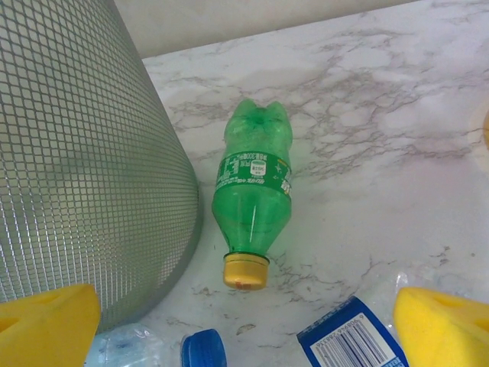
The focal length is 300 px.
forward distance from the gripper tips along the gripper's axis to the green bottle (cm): 12
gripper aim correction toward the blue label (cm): right 5; down 6
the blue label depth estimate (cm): 15
